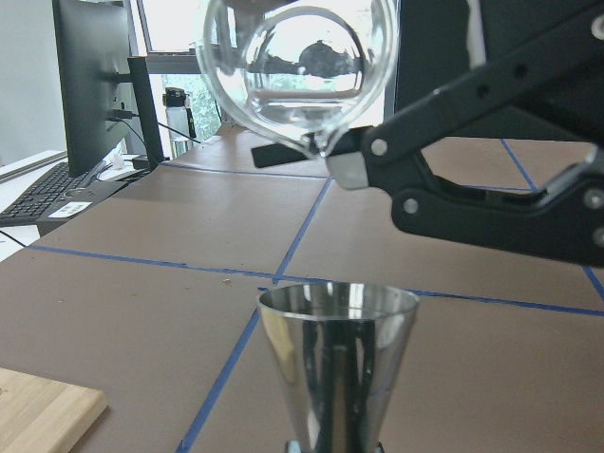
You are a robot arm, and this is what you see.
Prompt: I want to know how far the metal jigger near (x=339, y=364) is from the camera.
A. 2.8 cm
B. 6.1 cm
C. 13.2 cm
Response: C

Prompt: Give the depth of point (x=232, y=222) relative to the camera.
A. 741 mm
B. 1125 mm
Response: A

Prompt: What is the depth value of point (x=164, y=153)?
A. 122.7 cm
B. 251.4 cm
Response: A

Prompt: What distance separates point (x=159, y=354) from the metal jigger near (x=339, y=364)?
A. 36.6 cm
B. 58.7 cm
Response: A

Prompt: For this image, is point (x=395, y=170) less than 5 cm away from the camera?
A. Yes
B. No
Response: B

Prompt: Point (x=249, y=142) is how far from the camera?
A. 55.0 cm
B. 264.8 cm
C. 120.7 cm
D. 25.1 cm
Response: C

